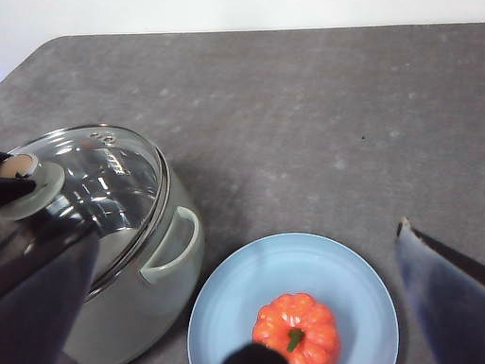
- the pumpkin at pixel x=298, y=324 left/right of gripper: right
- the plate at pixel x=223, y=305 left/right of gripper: left
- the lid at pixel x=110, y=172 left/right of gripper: left
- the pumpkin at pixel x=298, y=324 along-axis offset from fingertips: 17.7 centimeters
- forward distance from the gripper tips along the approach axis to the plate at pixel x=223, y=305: 24.7 centimeters
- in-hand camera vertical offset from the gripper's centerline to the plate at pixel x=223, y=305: 24.4 centimeters down
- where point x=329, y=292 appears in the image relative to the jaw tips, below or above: below
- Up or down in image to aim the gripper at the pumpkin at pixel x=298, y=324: down
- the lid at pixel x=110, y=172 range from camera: 51.0 centimeters
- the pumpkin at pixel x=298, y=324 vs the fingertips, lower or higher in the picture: lower
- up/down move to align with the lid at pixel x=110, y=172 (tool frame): 13.5 centimeters down
